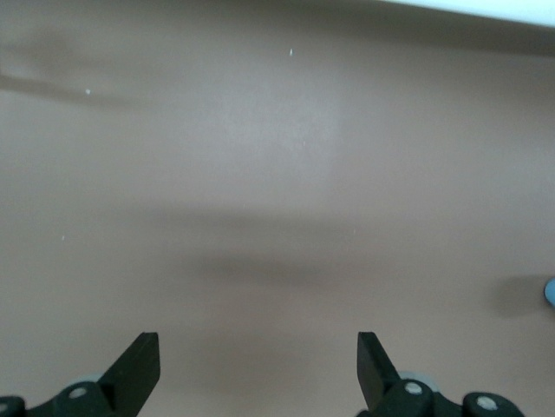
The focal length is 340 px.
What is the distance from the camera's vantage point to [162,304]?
0.592m

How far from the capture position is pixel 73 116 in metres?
0.532

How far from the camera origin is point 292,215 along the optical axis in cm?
57.6

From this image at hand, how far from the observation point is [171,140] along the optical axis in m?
0.546

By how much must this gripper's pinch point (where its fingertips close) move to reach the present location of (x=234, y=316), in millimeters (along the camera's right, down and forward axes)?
(-72, 125, 438)

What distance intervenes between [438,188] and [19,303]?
0.755m

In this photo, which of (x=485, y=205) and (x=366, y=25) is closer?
(x=366, y=25)

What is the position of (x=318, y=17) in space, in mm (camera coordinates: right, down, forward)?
(61, -306, 525)

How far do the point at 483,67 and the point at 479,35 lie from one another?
5.0 cm

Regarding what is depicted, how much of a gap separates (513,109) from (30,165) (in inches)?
31.79

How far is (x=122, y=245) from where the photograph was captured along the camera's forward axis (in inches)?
22.48

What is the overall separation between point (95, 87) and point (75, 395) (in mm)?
545

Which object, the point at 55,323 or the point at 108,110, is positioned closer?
the point at 108,110

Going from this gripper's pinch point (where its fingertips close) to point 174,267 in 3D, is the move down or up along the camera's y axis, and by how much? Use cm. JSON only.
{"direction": "down", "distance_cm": 3.3}

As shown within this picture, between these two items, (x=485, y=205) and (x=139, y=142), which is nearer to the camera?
(x=139, y=142)

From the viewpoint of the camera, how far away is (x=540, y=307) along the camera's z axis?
0.628 metres

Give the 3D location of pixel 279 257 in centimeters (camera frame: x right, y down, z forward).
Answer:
(-0.1, 7.9, 58.8)

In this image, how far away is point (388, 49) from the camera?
0.539 metres

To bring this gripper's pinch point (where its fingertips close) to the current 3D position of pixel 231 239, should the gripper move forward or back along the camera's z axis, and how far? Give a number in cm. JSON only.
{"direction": "forward", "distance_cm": 41.4}

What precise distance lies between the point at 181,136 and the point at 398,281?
452 millimetres

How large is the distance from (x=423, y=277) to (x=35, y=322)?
2.279 feet

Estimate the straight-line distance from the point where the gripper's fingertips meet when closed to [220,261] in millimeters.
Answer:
431

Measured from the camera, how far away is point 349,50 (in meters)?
0.536

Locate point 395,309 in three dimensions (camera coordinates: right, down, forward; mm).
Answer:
(211, 178, 614)

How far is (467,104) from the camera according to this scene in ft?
1.833
